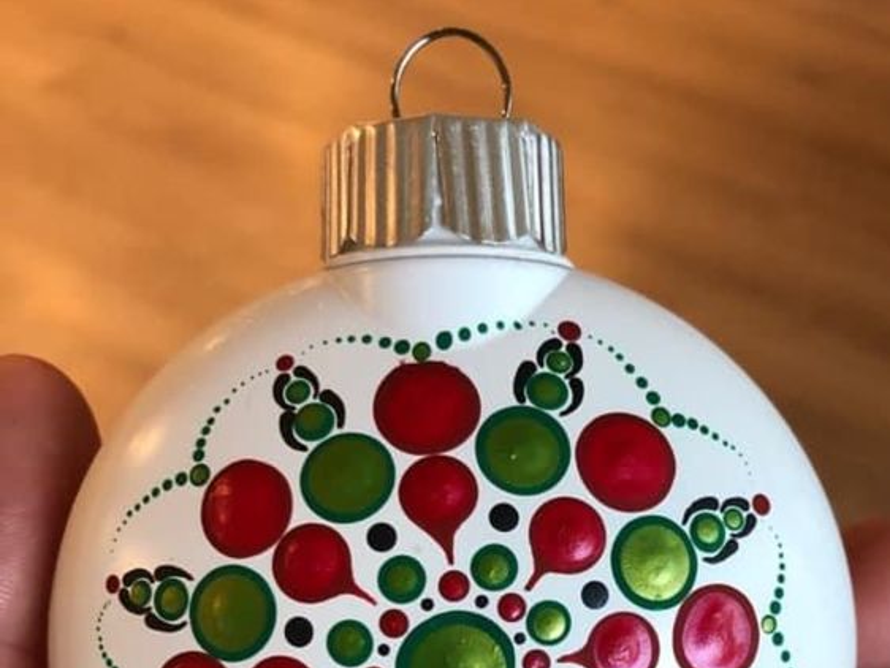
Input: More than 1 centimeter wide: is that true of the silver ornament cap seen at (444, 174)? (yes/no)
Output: Yes.
